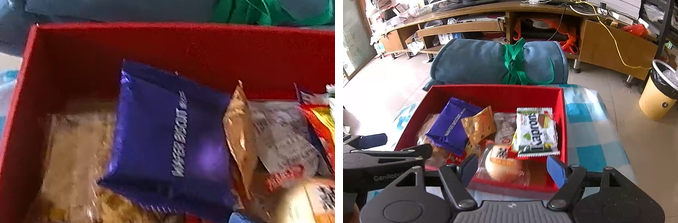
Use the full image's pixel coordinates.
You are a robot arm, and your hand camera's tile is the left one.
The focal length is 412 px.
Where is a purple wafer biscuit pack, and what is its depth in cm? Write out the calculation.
Pixel: (171, 144)
Edges: (114, 130), (229, 154)
Span in the image = √((229 − 114)² + (154 − 130)²) = 117 px
Actual span ≈ 6.8 cm
Depth = focal length × actual span ÷ span in the image = 412 × 6.8 ÷ 117 = 23.9 cm
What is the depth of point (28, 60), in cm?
26.2
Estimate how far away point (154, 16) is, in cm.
33.6
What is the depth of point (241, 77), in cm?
30.5
